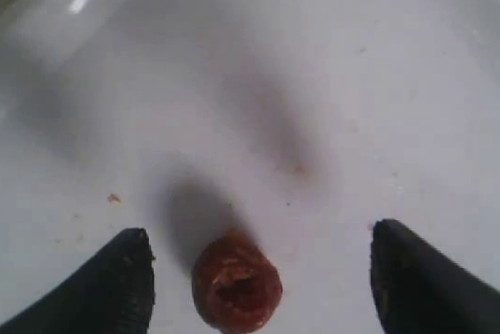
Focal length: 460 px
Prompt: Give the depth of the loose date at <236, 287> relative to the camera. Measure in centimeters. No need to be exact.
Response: 13 centimeters.

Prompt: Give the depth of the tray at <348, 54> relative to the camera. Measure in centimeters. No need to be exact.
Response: 14 centimeters.

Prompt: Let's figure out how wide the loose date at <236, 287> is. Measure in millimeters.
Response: 25 millimeters.

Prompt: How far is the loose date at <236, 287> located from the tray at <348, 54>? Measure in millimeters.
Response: 76 millimeters.

